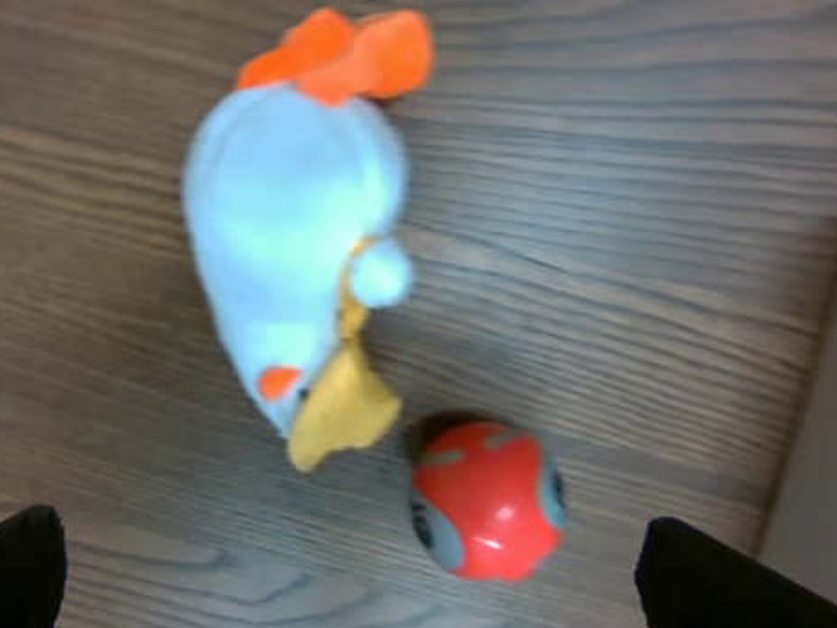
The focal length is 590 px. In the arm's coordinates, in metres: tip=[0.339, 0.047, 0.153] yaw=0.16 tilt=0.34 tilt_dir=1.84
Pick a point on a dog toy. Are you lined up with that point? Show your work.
Dog toy: pixel (295, 166)
Spot straight below the gripper: (367, 386)
Offset right in the picture ≈ -0.022 m
Offset up in the picture ≈ 0.071 m
Picture right, in the arm's axes = (cos(yaw), sin(yaw)) = (cos(0.16), sin(0.16)) = (0.987, 0.159)
Picture up, in the arm's axes = (-sin(yaw), cos(yaw)) = (-0.159, 0.987)
Move = offset right × picture right + offset up × picture up = -0.022 × (0.987, 0.159) + 0.071 × (-0.159, 0.987) = (-0.033, 0.067) m
New position = tip + move = (0.339, 0.047) + (-0.033, 0.067) = (0.306, 0.114) m
Length of the move = √((-0.033)² + 0.067²) = 0.075 m
Lined up (within 0.02 m)? 0.075 ≥ 0.02, so no
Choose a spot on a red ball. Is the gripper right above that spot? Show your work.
Red ball: pixel (489, 510)
Spot straight below the gripper: (367, 386)
Offset right in the picture ≈ 0.042 m
Offset up in the picture ≈ -0.039 m
Picture right, in the arm's axes = (cos(yaw), sin(yaw)) = (cos(0.16), sin(0.16)) = (0.987, 0.159)
Picture up, in the arm's axes = (-sin(yaw), cos(yaw)) = (-0.159, 0.987)
Move = offset right × picture right + offset up × picture up = 0.042 × (0.987, 0.159) + (-0.039) × (-0.159, 0.987) = (0.048, -0.032) m
New position = tip + move = (0.339, 0.047) + (0.048, -0.032) = (0.387, 0.015) m
Length of the move = √(0.048² + (-0.032)²) = 0.058 m
Lined up (within 0.02 m)? 0.058 ≥ 0.02, so no
